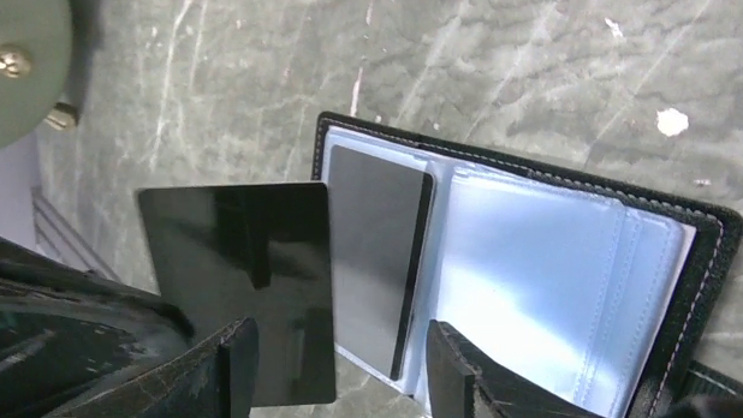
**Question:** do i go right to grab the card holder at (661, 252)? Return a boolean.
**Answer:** true

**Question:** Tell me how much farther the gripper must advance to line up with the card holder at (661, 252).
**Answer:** 0.009 m

